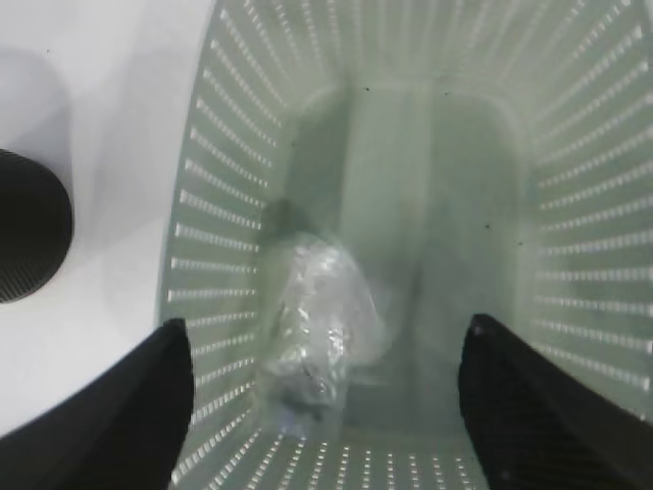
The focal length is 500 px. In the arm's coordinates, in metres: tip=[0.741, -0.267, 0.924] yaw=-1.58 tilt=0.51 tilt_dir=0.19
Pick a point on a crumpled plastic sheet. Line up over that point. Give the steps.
Crumpled plastic sheet: at (318, 324)
Where the gripper would land: (345, 296)
Error right in the image ≈ -0.013 m
Error up in the image ≈ -0.013 m
Image right, in the arm's axes = (cos(yaw), sin(yaw)) = (cos(-1.58), sin(-1.58)) = (-0.009, -1.000)
Image up, in the arm's axes = (-sin(yaw), cos(yaw)) = (1.000, -0.009)
Move = error right × image right + error up × image up = -0.013 × (-0.009, -1.000) + (-0.013) × (1.000, -0.009) = (-0.013, 0.013) m
Target = tip + move = (0.741, -0.267) + (-0.013, 0.013) = (0.728, -0.254) m
Length of the move = √((-0.013)² + 0.013²) = 0.018 m
Lined up before the move (within 0.02 m)? 0.018 < 0.02, so yes
